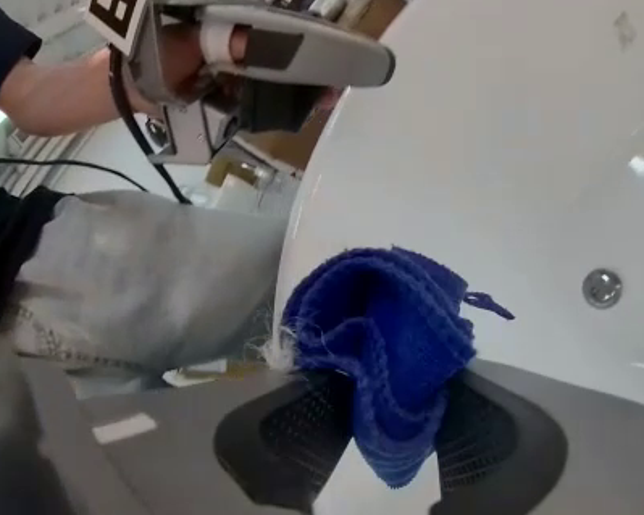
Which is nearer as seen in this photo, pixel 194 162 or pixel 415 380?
pixel 415 380

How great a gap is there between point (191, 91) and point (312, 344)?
0.154 m

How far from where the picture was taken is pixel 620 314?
0.183 metres

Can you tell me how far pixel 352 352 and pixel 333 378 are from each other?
0.47 inches

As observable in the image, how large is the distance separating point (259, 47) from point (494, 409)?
0.551 feet

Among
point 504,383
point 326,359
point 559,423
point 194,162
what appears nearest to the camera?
point 559,423

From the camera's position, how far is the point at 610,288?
0.669 feet

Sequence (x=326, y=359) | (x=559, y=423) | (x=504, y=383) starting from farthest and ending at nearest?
1. (x=326, y=359)
2. (x=504, y=383)
3. (x=559, y=423)

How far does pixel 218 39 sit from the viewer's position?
0.099m

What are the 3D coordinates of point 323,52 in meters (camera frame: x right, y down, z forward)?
(-0.006, -0.098, 0.098)

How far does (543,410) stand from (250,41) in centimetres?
17.4

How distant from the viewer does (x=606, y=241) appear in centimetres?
21.9

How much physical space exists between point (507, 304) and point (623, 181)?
0.312m

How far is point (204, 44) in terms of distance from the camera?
0.336ft

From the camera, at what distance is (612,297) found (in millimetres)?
199

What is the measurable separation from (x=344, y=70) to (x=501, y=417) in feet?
0.510

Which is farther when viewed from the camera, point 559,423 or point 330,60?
point 330,60

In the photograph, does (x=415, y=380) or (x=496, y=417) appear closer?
(x=496, y=417)

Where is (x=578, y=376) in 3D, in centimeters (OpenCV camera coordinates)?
(35.9, 19.7, 21.5)

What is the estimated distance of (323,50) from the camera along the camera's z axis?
3.82 inches

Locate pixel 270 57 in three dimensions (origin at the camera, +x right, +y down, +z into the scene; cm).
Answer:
(-3.2, -9.6, 10.1)

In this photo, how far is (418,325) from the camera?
72mm

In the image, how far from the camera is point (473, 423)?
0.058 metres
